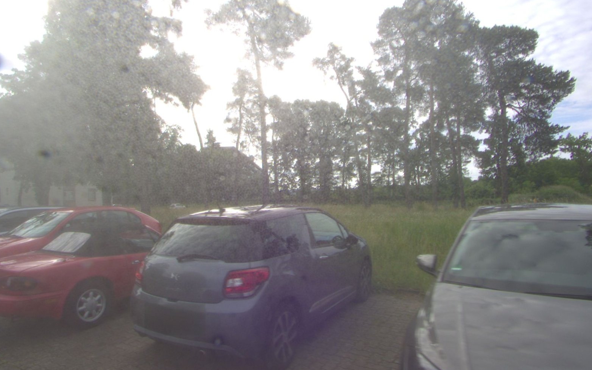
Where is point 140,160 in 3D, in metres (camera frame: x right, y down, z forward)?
(-7.51, -1.13, 17.49)

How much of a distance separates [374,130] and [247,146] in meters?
20.0

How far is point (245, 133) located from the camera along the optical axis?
204 ft

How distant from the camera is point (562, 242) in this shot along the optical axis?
2796 millimetres

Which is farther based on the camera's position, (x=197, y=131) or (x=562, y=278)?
(x=197, y=131)

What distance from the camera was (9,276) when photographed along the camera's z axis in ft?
12.9

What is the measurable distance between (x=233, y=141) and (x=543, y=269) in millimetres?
59934

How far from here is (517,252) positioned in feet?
11.3

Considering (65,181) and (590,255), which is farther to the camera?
(65,181)

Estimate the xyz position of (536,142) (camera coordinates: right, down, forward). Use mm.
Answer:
(24055, -4079, 39240)

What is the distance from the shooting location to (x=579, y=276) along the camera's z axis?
3.19m

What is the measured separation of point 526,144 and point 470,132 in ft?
22.2

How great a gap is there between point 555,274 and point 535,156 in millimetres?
42756

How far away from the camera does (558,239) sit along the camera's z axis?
2834mm

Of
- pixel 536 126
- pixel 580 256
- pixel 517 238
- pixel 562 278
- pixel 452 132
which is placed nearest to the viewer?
pixel 580 256

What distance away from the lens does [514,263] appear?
11.4 feet

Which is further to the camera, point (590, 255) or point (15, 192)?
point (15, 192)

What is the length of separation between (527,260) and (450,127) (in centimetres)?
4872

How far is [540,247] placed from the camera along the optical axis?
412 cm

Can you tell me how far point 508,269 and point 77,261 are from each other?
474 cm

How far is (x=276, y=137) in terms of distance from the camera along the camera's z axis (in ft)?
179

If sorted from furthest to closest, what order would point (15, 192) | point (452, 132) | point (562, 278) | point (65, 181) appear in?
point (15, 192) → point (452, 132) → point (65, 181) → point (562, 278)

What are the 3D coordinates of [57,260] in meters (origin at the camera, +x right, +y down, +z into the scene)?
(-2.92, 0.89, 4.31)
